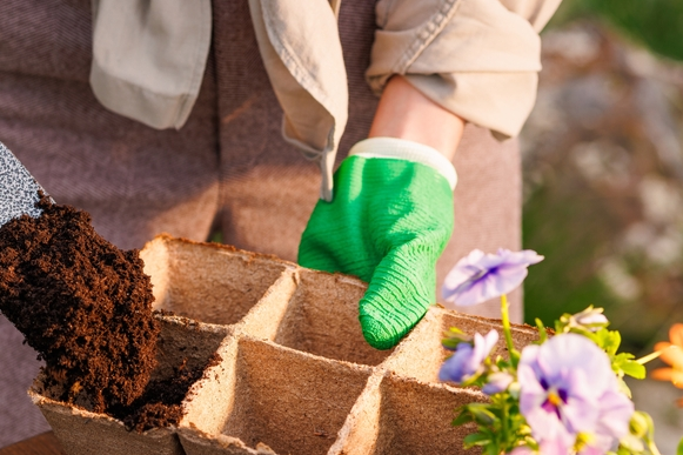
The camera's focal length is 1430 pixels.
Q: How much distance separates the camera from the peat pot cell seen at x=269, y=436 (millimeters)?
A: 837 millimeters.
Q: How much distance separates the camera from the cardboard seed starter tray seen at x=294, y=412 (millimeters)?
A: 820 millimeters.
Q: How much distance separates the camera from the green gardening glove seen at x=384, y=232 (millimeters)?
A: 875 millimeters.
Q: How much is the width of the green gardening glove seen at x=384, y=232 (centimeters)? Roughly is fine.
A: 9 centimeters.
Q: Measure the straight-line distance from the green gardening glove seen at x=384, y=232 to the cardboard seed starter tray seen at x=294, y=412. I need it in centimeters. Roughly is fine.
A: 13 centimeters.
